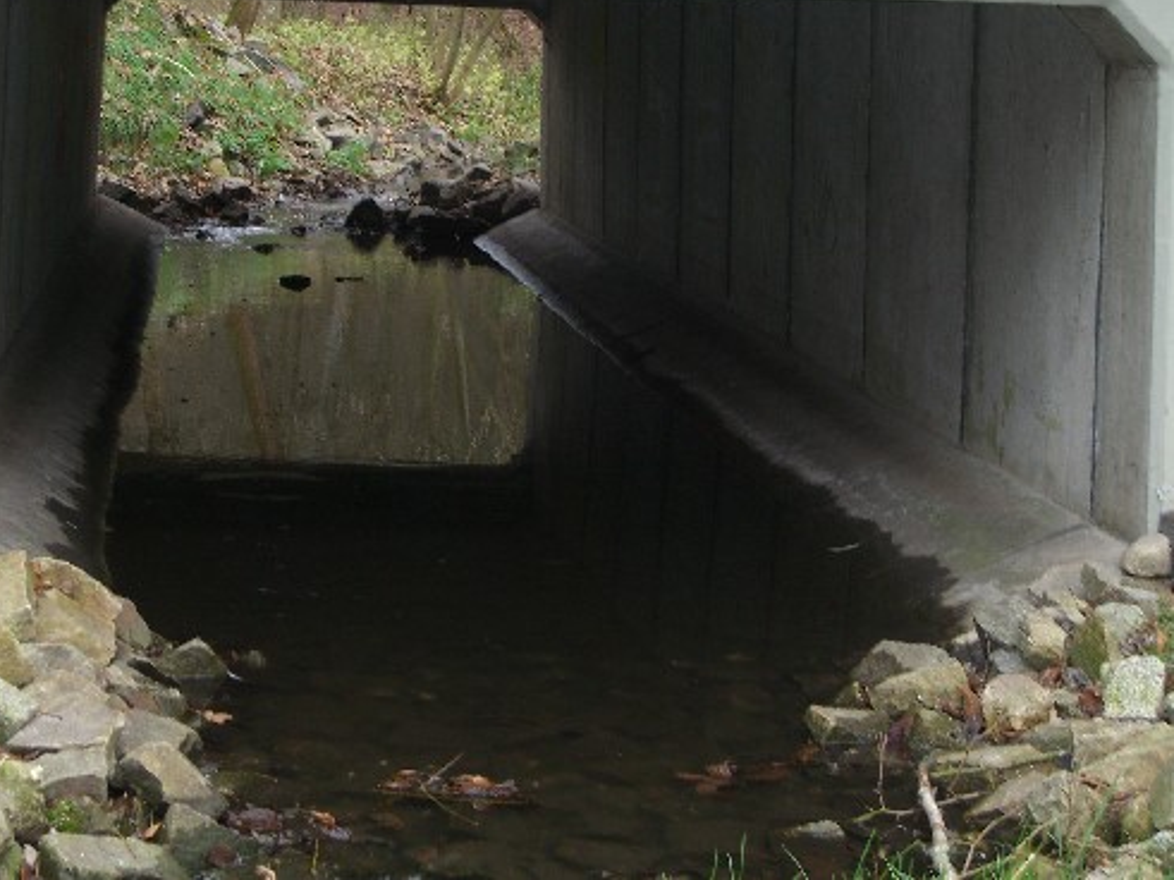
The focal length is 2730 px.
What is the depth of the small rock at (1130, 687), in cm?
774.5
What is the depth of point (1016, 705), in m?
7.986
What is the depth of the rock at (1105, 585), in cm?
928.0
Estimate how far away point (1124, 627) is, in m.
8.196
